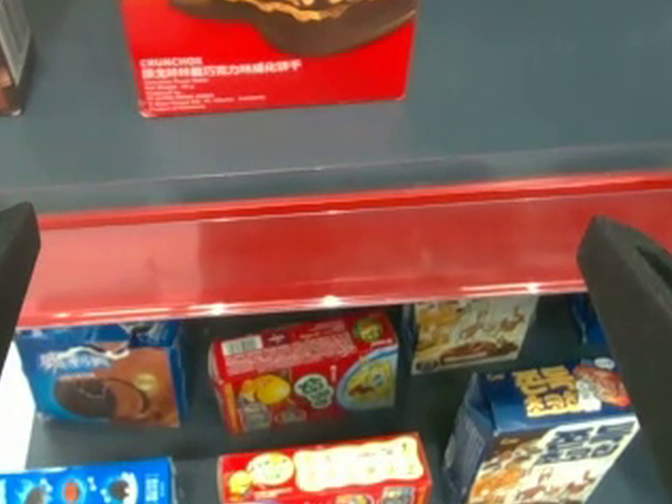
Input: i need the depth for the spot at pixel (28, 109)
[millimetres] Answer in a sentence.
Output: The spot at pixel (28, 109) is at a depth of 246 mm.
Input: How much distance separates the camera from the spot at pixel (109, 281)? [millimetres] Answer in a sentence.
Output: Along the camera's viewing axis, the spot at pixel (109, 281) is 222 mm out.
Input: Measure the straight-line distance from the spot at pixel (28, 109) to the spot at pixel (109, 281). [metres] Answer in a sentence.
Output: The straight-line distance between the spot at pixel (28, 109) and the spot at pixel (109, 281) is 0.077 m.
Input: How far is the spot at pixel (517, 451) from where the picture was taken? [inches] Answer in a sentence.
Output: The spot at pixel (517, 451) lies at roughly 18.3 in from the camera.
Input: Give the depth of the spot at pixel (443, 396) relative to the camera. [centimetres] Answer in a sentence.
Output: From the viewpoint of this photo, the spot at pixel (443, 396) is 60.2 cm away.
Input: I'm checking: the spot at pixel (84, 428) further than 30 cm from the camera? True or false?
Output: true
